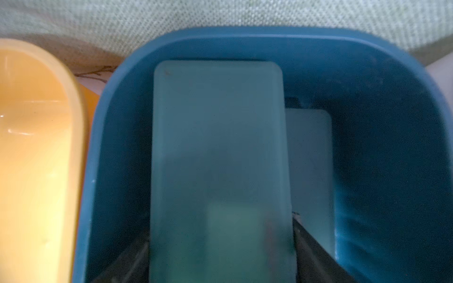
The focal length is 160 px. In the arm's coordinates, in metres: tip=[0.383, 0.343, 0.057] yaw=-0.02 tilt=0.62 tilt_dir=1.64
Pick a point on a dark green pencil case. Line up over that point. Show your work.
Dark green pencil case: pixel (218, 147)
Spot straight below the gripper: (225, 228)
Gap right in the image: about -0.002 m
Gap up in the image: about 0.043 m
Image right, in the arm's axes = (cos(yaw), sin(yaw)) = (cos(-0.02), sin(-0.02)) = (1.000, -0.020)
Image up, in the arm's axes = (-sin(yaw), cos(yaw)) = (0.020, 1.000)
Move = gap right * image right + gap up * image up = -0.002 * (1.000, -0.020) + 0.043 * (0.020, 1.000) = (-0.001, 0.043) m
Goal = tip + move = (0.383, 0.343) + (-0.001, 0.043) = (0.382, 0.386) m
Distance to move = sqrt((-0.001)^2 + 0.043^2) = 0.043 m
Lined up to begin with (within 0.02 m)? 0.043 >= 0.02, so no
